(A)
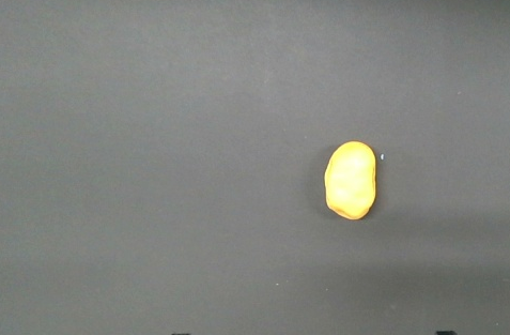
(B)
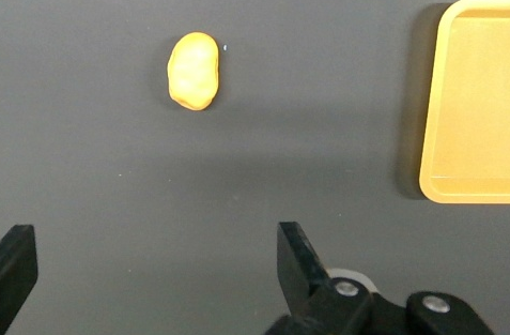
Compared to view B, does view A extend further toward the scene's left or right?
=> left
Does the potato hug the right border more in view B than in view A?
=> no
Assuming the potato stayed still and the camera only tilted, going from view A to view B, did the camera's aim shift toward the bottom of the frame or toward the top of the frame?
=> toward the bottom of the frame
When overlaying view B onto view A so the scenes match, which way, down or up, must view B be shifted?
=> down
